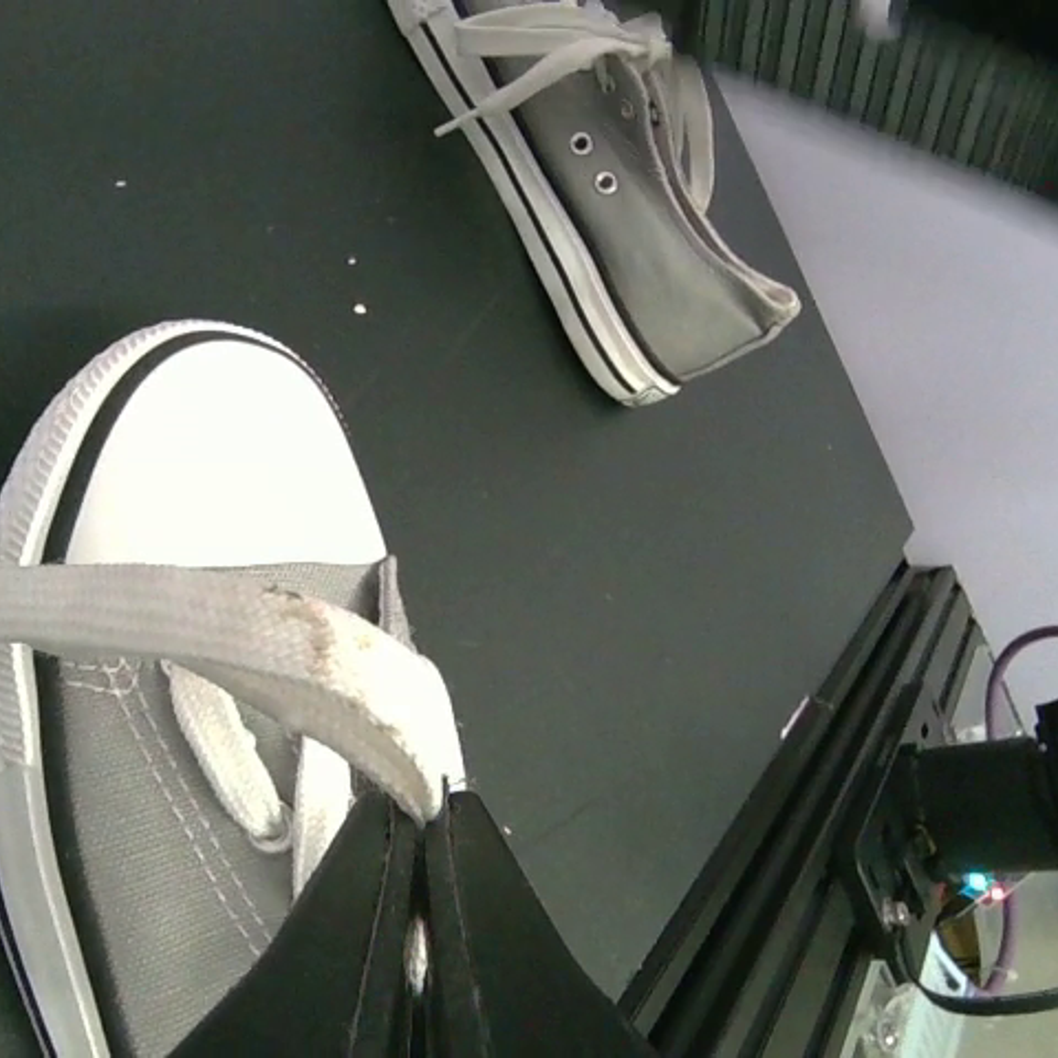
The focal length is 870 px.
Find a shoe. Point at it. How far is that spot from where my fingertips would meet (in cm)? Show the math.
Where the fingertips would meet: pixel (418, 833), depth ≈ 9.6 cm
Shoe: pixel (574, 100), depth ≈ 32.7 cm
Forward = object depth − fingertip depth = 32.7 − 9.6 = 23.1 cm
Right of the fingertips ≈ 6.1 cm
Down from the fingertips ≈ -19.9 cm
Total distance = √(forward² + right² + down²) = √(23.1² + 6.1² + (-19.9)²) = 31.1 cm
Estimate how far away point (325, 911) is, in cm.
6.4
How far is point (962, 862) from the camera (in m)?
0.42
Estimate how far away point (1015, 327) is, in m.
0.59
